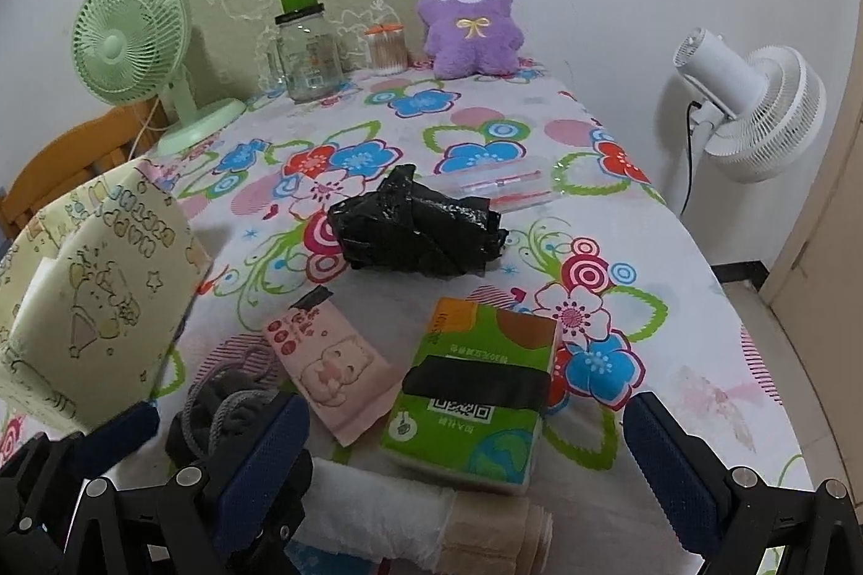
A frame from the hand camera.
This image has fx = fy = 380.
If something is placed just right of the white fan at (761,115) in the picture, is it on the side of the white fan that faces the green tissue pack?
no

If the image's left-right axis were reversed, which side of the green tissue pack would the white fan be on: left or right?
left

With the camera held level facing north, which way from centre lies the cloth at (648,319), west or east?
east

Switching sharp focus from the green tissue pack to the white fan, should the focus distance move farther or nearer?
farther

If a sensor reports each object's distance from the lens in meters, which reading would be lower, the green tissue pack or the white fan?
the green tissue pack

